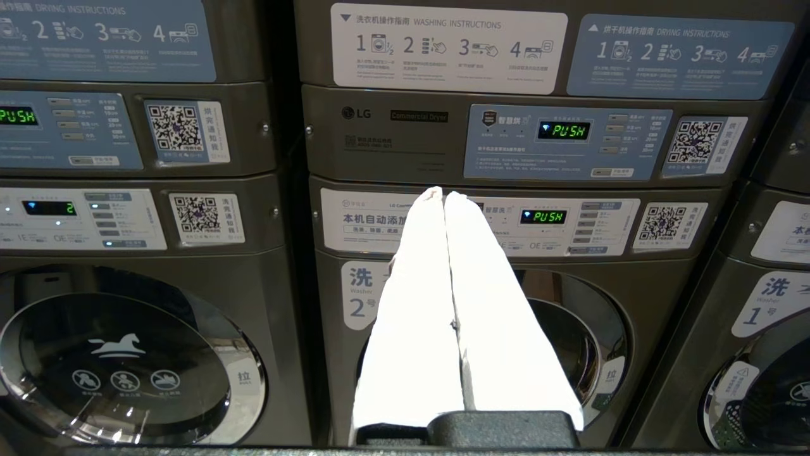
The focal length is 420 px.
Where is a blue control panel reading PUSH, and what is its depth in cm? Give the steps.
Location: (533, 143)
Edge pixels: (467, 141), (661, 146)
Apparent size = √((661 − 467)² + (146 − 141)²) = 194 px
Real size ≈ 28.0 cm
Distance = focal length × real size ÷ apparent size = 420 × 28.0 ÷ 194 = 60.6 cm
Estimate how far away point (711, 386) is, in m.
0.83
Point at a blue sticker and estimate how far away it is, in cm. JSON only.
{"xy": [645, 57], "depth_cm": 52.3}
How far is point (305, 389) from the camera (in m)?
0.88
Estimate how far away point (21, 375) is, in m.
0.79
